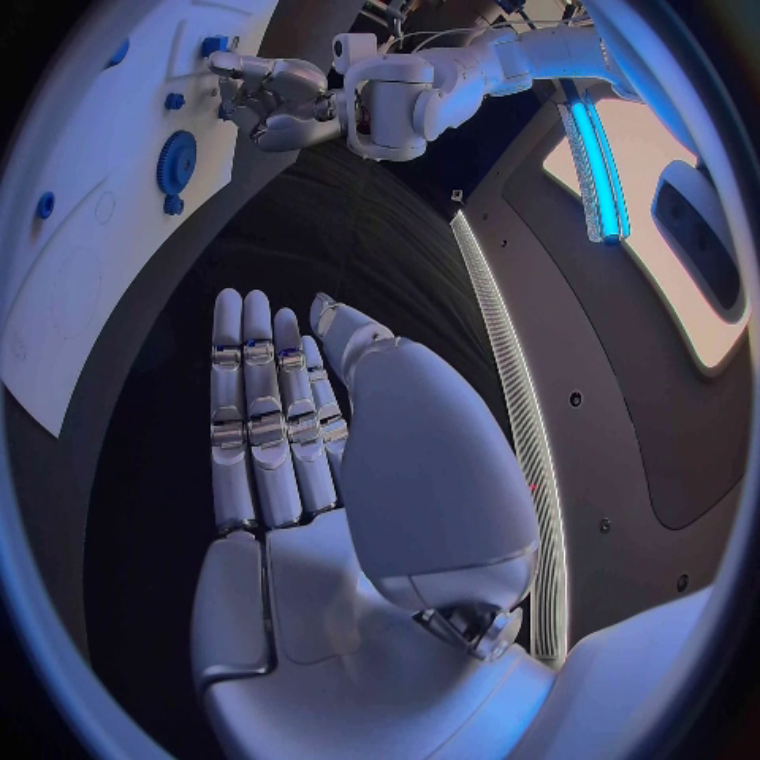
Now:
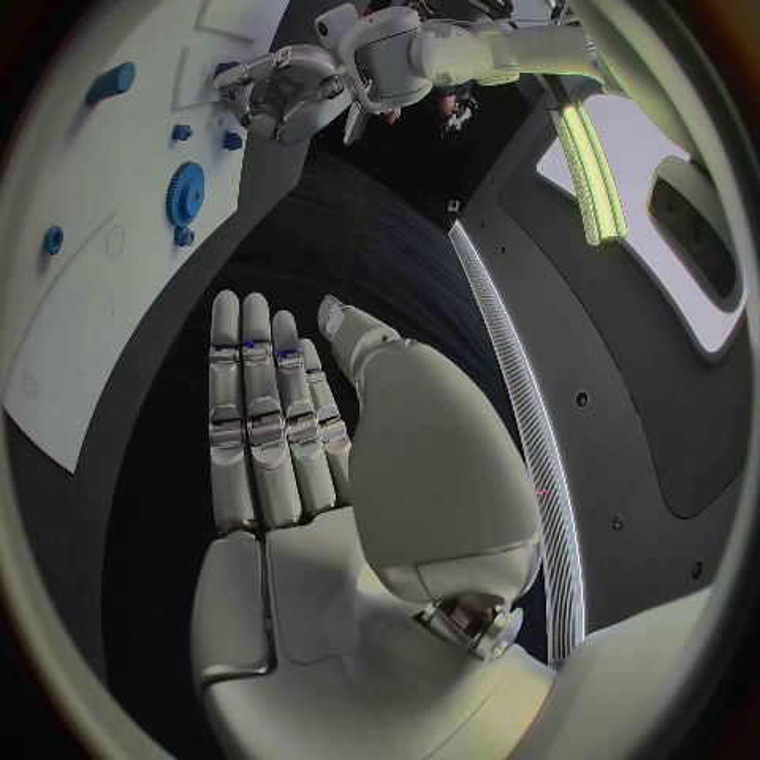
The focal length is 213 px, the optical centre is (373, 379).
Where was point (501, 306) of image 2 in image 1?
[499, 299]
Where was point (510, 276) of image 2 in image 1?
[510, 270]
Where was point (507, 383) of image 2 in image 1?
[502, 378]
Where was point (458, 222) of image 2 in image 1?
[461, 212]
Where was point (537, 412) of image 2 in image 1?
[531, 409]
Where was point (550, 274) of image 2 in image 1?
[550, 272]
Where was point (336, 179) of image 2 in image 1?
[338, 160]
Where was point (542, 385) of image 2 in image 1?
[536, 382]
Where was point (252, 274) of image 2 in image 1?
[246, 249]
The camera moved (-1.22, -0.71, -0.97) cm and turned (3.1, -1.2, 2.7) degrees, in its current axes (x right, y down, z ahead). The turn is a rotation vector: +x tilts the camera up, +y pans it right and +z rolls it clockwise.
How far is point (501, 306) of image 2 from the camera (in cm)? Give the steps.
Same point in image 1: (499, 299)
Lens distortion: too large to triangulate
Estimated depth ≈ 158.5 cm
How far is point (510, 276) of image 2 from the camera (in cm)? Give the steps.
Same point in image 1: (510, 270)
Lens distortion: too large to triangulate
Estimated depth ≈ 157.5 cm
